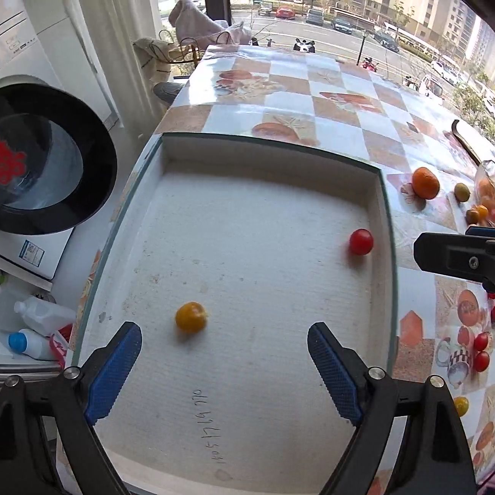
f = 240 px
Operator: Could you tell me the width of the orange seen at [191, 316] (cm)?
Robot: 2.1
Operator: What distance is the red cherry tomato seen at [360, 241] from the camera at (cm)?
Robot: 16.4
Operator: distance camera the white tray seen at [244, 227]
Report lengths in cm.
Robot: 19.0
